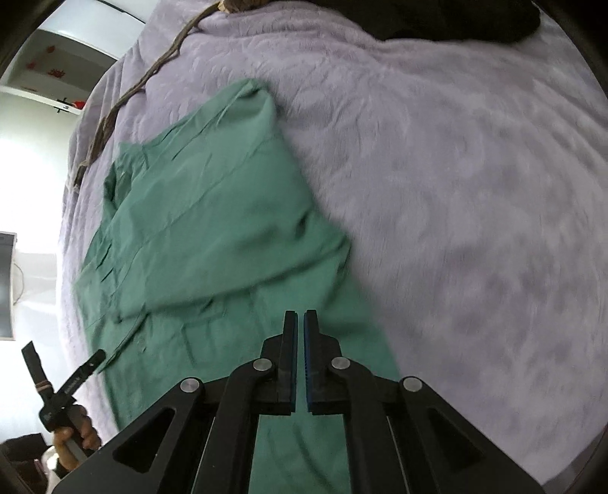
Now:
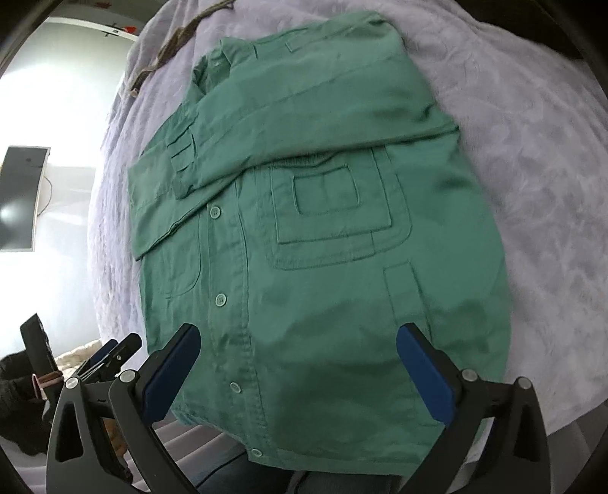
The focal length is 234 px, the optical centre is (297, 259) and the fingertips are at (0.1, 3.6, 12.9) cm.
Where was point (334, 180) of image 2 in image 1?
[217, 330]
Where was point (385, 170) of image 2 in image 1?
[262, 316]
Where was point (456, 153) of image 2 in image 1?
[339, 286]
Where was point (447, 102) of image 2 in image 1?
[332, 197]
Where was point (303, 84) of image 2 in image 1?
[178, 208]
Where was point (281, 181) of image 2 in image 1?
[173, 332]
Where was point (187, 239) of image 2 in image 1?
[128, 364]
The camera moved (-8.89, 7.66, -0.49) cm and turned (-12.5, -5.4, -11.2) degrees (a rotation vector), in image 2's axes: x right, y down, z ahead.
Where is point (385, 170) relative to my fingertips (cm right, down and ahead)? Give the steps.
Match in image 1: (262, 316)
Lens distortion: too large to triangulate
Depth by eye ≈ 17.5 cm
Right of the camera ≈ 7.4 cm
Down from the camera ≈ -7.5 cm
Offset = (right, down, depth) - fingertips = (7.4, -7.5, 17.5) - (0.1, 3.6, 12.9) = (7.3, -11.1, 4.6) cm
Between the fingers? no
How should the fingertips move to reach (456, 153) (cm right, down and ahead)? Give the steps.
Match in image 1: (339, 286)
Lens distortion: too large to triangulate
Depth by eye ≈ 14.0 cm
Right of the camera ≈ 12.7 cm
Down from the camera ≈ -8.5 cm
Offset = (right, down, depth) - fingertips = (12.7, -8.5, 14.0) - (0.1, 3.6, 12.9) = (12.6, -12.1, 1.1) cm
Between the fingers? no
